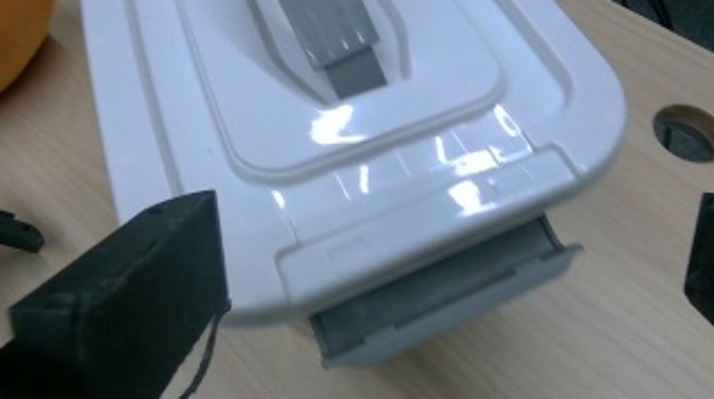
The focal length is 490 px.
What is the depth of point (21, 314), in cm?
5.3
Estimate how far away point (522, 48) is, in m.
0.180
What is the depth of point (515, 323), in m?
0.257
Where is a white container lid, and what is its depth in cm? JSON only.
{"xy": [369, 180], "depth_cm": 15.2}
